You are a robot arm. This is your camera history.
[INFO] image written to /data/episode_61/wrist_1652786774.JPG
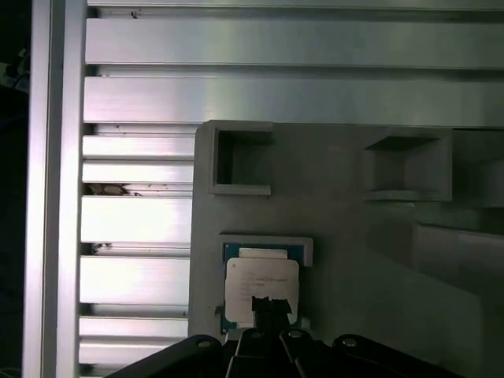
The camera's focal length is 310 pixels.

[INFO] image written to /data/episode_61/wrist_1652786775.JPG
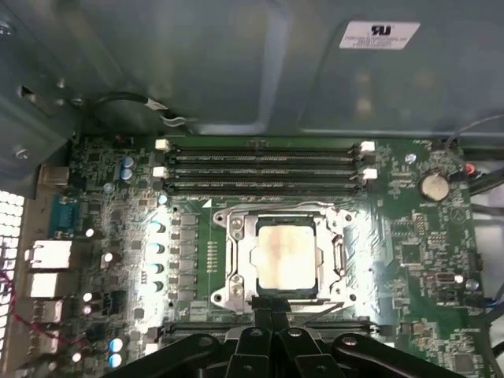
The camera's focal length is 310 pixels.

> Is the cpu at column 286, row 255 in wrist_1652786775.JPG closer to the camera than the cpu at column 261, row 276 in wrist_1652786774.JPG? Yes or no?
no
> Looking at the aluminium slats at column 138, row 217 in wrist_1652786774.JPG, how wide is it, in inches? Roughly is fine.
1 inch
